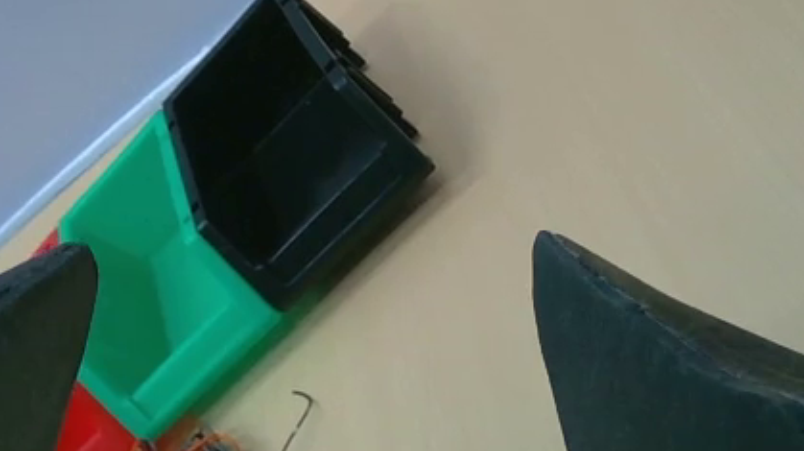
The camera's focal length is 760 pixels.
> Would the green bin @ (x=177, y=321) be cut away before the middle if you cropped the photo bit by bit from its left side?
yes
> If each half of the frame held a separate inventory, which half's inventory, right or left, would contain the green bin @ (x=177, y=321)?
left
